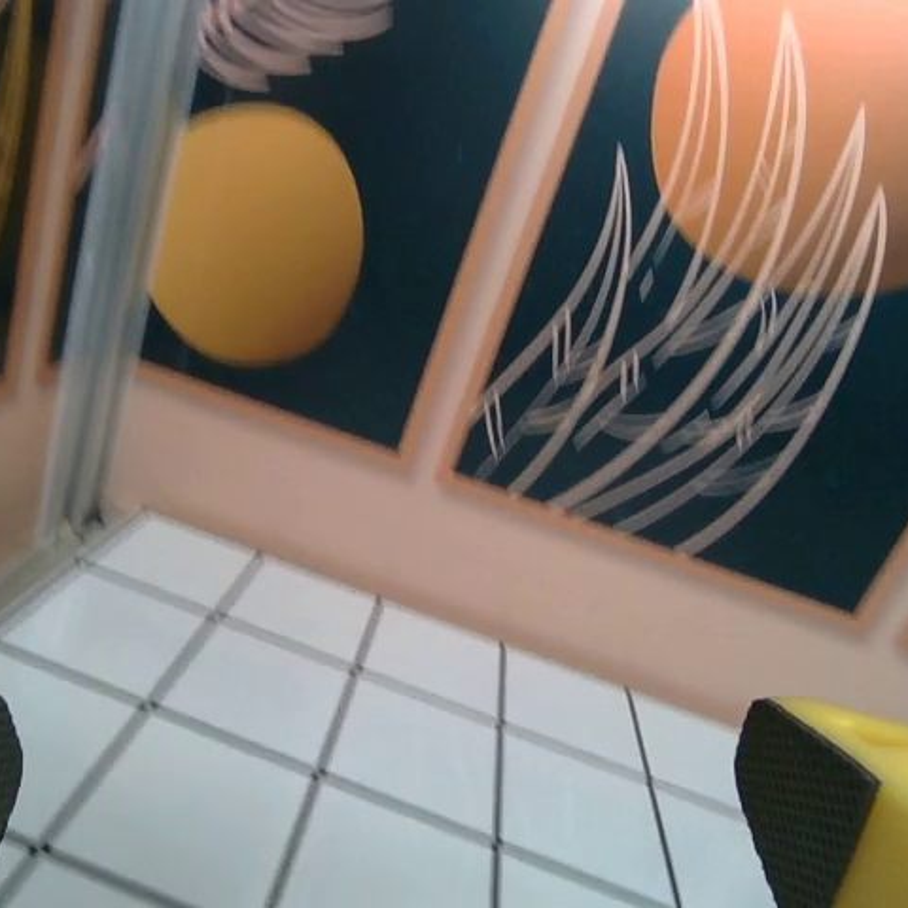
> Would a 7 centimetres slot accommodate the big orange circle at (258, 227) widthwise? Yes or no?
No
